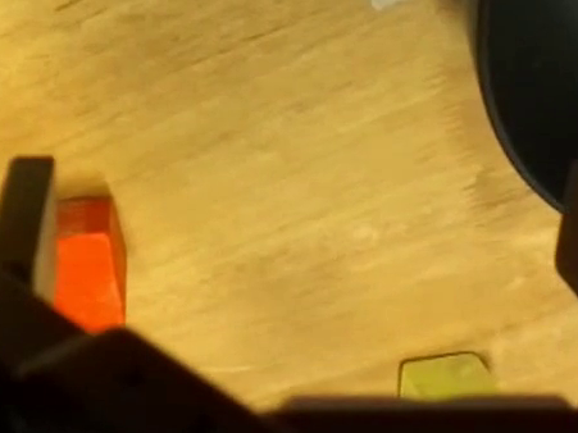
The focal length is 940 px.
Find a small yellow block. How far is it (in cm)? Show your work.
Position in the image: (433, 378)
Opposite edges: (399, 383), (490, 372)
Apparent span = √((490 − 399)² + (383 − 372)²) = 92 px
True span ≈ 3.4 cm
Distance = focal length × true span / apparent span = 940 × 3.4 / 92 = 34.7 cm
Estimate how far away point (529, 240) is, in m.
0.322
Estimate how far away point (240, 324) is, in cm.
34.2
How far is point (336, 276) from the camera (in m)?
0.328
